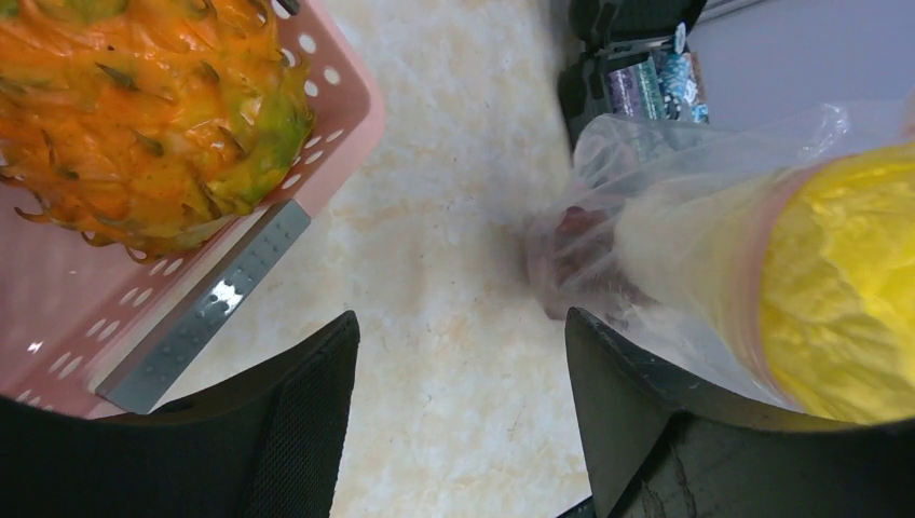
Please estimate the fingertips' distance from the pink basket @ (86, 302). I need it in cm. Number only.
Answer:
15.2
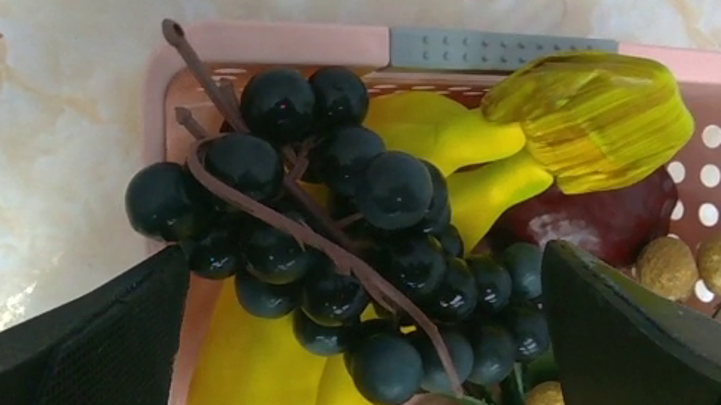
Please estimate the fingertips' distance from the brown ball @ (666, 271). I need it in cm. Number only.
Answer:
12.1
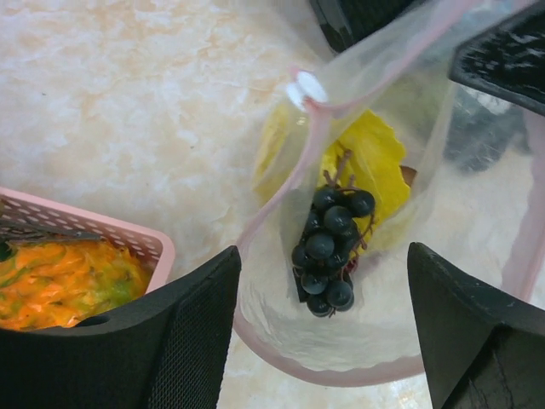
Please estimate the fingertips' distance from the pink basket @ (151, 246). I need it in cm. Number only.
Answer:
21.6
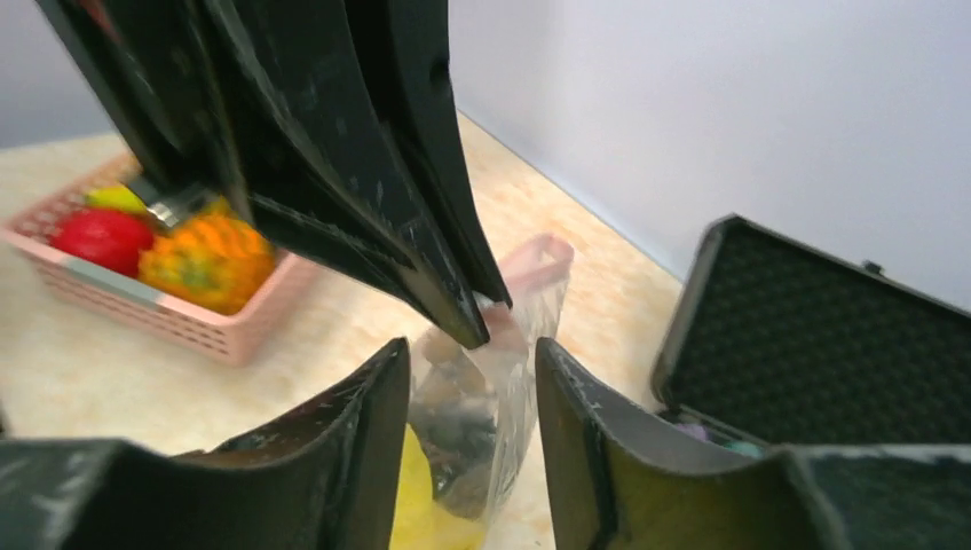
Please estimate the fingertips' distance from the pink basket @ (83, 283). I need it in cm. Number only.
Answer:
41.6
